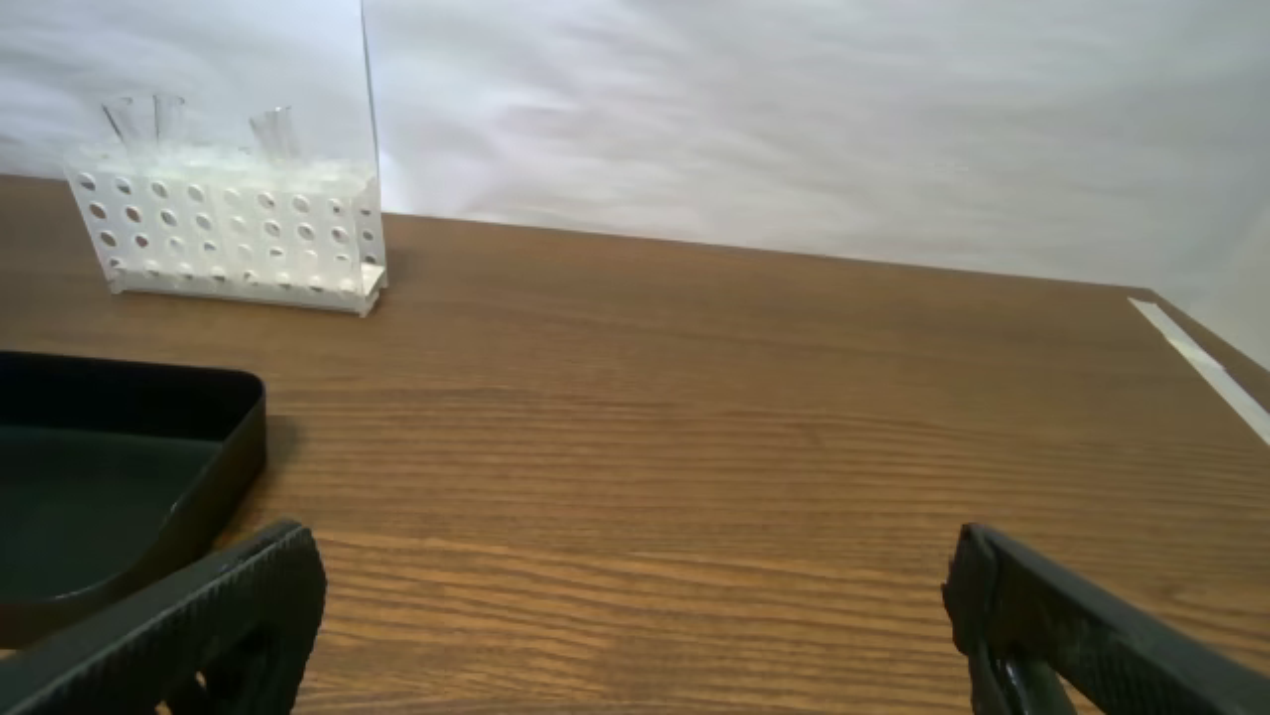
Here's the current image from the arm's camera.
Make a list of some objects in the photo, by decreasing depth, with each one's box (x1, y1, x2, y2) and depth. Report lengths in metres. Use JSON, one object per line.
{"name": "clear test tube", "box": [101, 97, 153, 157], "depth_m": 0.564}
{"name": "clear test tube", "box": [153, 93, 187, 151], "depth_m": 0.563}
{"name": "white test tube rack", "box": [64, 145, 387, 316], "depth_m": 0.422}
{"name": "black tray", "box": [0, 352, 266, 647], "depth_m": 0.313}

